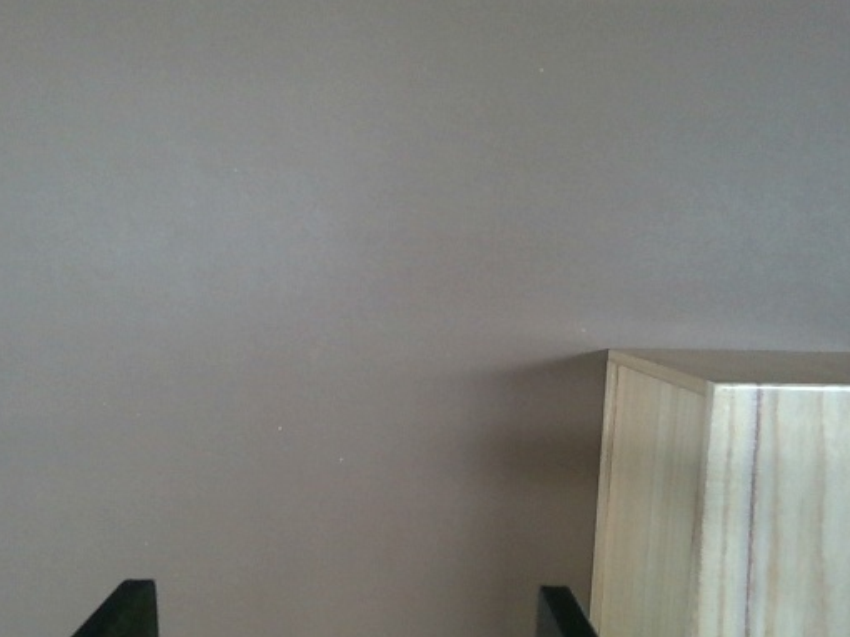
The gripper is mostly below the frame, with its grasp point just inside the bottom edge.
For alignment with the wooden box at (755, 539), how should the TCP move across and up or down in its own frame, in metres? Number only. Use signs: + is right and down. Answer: 0.245, 0.062
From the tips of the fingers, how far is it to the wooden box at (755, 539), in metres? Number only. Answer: 0.349
